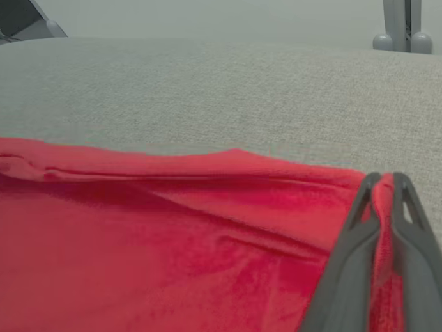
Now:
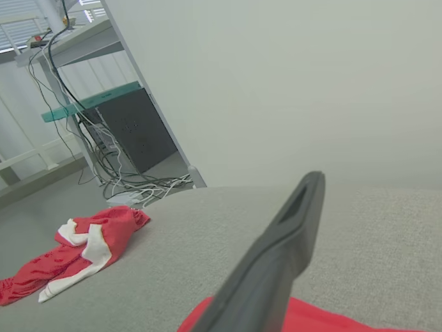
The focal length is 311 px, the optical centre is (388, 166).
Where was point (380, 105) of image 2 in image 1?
out of view
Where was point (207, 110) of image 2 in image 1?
out of view
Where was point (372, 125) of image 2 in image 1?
out of view
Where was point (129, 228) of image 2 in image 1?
out of view
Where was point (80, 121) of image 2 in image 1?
out of view
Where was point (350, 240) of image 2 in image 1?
[167, 91]
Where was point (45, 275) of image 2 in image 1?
out of view
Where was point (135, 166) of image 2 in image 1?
out of view
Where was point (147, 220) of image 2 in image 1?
out of view
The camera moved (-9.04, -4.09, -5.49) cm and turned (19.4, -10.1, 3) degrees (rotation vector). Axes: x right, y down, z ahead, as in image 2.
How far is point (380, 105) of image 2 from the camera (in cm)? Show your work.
In image 1: out of view, so can't triangulate
Estimated depth ≈ 65.4 cm
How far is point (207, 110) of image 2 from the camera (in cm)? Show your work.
In image 1: out of view, so can't triangulate
Estimated depth ≈ 88.3 cm
